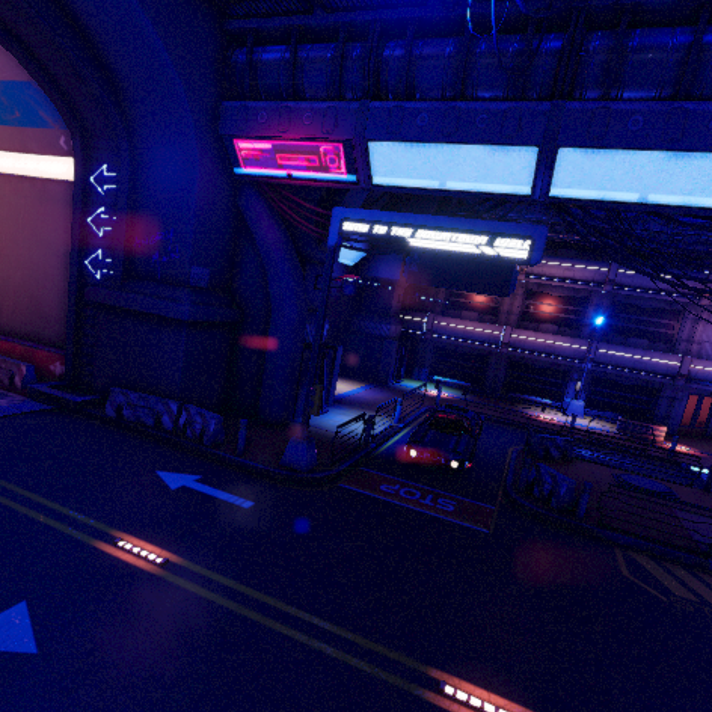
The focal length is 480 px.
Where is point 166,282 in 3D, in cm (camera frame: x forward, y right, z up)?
(1605, -639, 241)

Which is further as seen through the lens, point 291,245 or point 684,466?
point 684,466

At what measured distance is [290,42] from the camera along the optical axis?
15708 millimetres

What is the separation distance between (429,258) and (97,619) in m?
10.1

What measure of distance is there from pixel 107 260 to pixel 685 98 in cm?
1714

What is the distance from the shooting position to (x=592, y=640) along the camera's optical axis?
8.46m

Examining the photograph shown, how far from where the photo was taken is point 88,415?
1540 cm

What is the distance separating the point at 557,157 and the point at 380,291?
1908cm

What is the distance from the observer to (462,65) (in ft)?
43.0

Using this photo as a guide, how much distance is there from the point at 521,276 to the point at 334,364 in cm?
1596

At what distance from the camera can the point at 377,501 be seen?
12.8 metres

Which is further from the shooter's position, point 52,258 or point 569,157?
point 52,258

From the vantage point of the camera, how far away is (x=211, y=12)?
14773 mm

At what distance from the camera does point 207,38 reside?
14774 millimetres

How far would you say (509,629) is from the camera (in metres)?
8.30

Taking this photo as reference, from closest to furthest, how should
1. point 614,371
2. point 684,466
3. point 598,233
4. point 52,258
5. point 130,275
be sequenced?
1. point 598,233
2. point 130,275
3. point 52,258
4. point 684,466
5. point 614,371

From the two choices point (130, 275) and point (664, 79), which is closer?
point (664, 79)

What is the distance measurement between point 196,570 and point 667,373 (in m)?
29.7

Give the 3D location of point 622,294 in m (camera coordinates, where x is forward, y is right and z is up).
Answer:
(30.49, 15.95, 3.55)

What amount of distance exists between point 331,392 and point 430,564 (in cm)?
1244

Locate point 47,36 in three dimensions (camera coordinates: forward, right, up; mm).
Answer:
(13641, -8628, 8829)

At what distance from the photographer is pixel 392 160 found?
1436cm

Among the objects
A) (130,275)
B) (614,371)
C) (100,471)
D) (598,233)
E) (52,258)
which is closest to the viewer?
(100,471)
